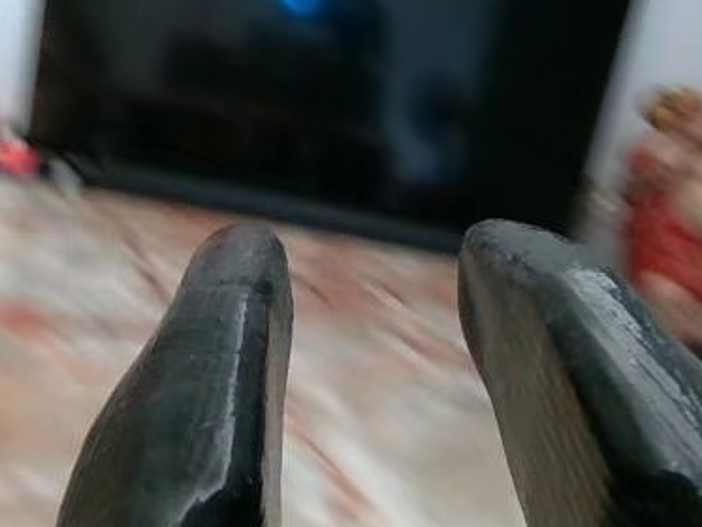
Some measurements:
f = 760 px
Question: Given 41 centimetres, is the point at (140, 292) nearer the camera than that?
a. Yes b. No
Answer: b.

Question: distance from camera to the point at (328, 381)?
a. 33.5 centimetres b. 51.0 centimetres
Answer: b.

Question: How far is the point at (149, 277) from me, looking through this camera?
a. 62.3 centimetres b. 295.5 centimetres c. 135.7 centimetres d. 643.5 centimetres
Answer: a.

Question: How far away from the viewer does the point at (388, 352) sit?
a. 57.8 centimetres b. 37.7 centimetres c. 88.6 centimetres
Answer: a.

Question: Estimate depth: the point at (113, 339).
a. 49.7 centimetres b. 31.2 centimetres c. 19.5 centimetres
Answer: a.

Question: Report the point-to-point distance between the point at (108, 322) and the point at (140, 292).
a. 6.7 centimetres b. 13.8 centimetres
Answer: a.

